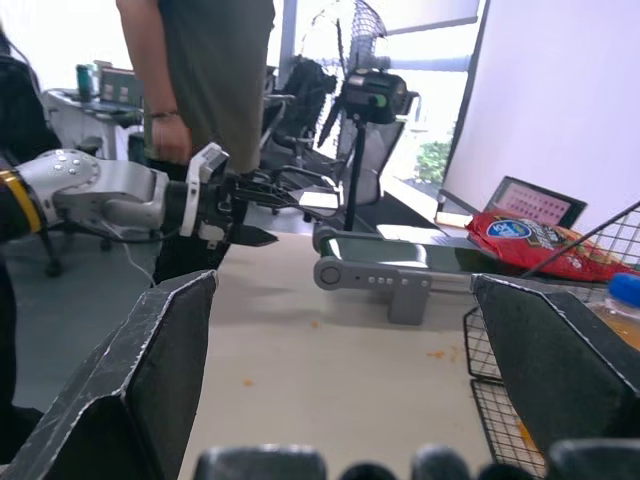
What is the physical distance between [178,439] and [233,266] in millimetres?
504

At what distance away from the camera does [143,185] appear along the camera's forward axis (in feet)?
1.295

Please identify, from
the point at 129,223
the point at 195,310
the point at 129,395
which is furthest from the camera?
the point at 129,223

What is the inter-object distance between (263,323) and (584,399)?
405mm

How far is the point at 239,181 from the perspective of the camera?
45.5 centimetres

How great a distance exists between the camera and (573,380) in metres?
0.068

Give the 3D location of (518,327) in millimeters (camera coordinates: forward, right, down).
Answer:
(84, 43, 19)

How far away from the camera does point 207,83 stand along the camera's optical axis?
0.898m

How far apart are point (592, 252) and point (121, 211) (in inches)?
22.88

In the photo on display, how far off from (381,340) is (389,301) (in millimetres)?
50

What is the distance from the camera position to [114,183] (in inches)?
14.94

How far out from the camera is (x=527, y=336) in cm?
8.0

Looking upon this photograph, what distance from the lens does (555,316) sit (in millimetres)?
73

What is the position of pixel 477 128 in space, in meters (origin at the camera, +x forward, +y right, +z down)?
(1.394, 0.576, -0.397)

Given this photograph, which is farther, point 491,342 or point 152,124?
point 152,124

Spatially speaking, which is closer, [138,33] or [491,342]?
[491,342]

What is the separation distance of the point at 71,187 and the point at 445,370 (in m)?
0.413

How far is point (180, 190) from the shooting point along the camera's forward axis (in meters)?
0.414

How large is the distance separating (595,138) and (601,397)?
1106 millimetres

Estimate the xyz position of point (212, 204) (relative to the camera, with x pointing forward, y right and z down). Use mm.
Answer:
(427, -111, -39)

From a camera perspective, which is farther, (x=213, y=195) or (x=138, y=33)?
(x=138, y=33)

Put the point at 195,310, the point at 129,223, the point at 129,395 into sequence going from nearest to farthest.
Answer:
1. the point at 129,395
2. the point at 195,310
3. the point at 129,223

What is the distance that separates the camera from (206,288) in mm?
94
